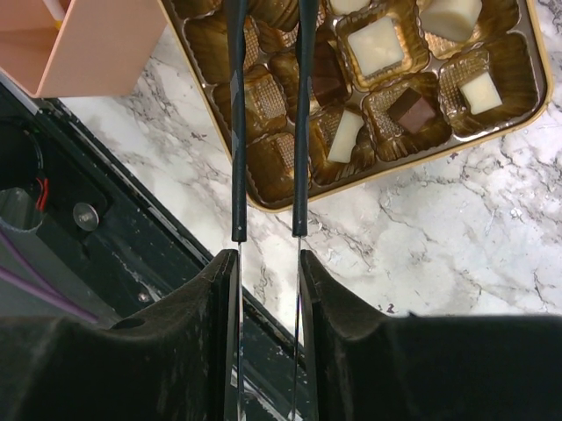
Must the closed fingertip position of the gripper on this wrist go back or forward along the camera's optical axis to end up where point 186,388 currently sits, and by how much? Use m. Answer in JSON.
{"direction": "back", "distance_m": 0.078}

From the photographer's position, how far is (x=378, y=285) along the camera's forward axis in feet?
0.956

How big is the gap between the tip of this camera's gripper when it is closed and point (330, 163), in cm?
11.6

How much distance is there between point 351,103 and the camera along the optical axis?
0.223 metres

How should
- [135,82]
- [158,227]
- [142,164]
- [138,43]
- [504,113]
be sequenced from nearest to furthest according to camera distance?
[504,113]
[138,43]
[135,82]
[142,164]
[158,227]

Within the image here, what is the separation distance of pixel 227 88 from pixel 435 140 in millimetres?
134

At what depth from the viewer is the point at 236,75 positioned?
13.8 cm

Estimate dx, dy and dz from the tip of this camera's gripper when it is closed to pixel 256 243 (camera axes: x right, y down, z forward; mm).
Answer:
(-18, 8, 161)

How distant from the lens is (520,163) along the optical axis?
235 mm

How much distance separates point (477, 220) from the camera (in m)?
0.254

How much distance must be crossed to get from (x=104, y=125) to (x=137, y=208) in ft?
0.266

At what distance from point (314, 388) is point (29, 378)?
0.070 meters

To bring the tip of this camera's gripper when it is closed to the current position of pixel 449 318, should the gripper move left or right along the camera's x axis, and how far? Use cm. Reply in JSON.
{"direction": "right", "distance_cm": 2.2}

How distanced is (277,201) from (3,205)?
33.2 cm

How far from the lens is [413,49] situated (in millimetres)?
206

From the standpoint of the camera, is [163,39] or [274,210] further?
[163,39]

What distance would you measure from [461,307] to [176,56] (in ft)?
1.009

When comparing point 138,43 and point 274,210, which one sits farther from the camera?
point 138,43

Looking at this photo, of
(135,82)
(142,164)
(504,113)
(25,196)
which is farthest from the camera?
(25,196)

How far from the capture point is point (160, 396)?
0.061 meters

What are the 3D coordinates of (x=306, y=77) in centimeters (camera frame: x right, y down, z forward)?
(0.9, -5.6, 14.1)

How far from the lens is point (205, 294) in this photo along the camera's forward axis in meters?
0.094

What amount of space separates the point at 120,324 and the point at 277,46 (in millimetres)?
210

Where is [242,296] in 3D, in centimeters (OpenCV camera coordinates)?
(-4.0, 8.0, 33.3)

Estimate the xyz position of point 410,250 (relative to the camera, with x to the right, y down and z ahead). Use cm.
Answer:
(10.1, 3.0, 27.5)

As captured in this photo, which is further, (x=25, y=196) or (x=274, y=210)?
(x=25, y=196)

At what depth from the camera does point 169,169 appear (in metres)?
0.309
